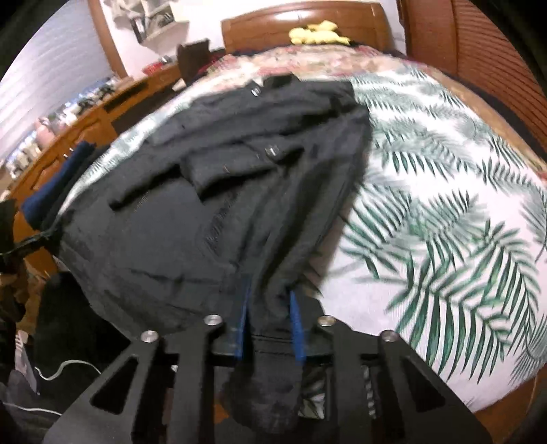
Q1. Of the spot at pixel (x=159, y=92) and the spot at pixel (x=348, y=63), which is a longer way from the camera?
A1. spot at pixel (x=159, y=92)

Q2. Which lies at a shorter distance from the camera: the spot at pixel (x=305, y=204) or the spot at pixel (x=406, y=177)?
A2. spot at pixel (x=305, y=204)

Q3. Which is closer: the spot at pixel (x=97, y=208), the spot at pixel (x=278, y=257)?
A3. spot at pixel (x=278, y=257)

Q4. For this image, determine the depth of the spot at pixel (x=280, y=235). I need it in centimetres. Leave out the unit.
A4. 14.1

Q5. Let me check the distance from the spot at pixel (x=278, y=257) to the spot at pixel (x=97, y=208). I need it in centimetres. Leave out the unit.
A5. 31.1

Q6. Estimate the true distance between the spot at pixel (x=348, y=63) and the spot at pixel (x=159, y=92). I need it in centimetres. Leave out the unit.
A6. 156.8

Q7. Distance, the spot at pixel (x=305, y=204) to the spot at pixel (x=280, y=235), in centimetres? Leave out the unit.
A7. 3.5

